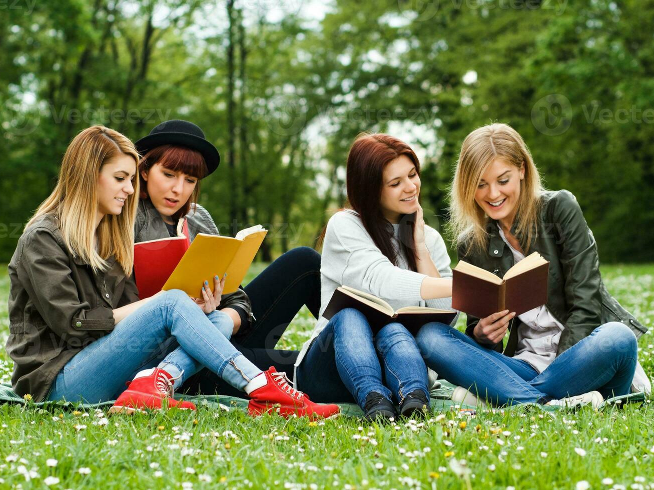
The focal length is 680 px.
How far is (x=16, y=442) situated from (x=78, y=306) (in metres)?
0.79

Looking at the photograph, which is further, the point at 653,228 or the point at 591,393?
the point at 653,228

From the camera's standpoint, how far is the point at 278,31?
2526 cm

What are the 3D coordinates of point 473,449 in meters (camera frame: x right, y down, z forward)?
(0.57, 0.80, 2.65)

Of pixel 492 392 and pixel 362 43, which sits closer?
pixel 492 392

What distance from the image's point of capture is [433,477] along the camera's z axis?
233cm

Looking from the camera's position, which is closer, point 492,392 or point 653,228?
point 492,392

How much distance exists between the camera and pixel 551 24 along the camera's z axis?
773 inches

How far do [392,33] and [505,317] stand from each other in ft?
75.1

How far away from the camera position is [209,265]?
12.1 ft

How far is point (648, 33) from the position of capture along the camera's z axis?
811 inches

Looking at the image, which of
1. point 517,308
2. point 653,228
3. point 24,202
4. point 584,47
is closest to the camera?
point 517,308

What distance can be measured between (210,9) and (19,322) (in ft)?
77.2

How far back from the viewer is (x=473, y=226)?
4.08m

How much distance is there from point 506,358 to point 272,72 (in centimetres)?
2459

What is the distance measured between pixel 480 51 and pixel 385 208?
69.7 ft

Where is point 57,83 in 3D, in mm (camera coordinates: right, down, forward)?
(-10888, -6515, 27315)

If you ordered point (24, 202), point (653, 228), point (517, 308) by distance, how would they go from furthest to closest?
point (24, 202) → point (653, 228) → point (517, 308)

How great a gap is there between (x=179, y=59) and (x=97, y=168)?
2808cm

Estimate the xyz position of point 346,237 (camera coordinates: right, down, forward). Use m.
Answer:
(0.11, -0.05, 3.95)

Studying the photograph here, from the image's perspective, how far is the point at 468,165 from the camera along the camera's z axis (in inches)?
156

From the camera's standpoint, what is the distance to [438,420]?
2.94m

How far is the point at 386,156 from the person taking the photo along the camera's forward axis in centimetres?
392
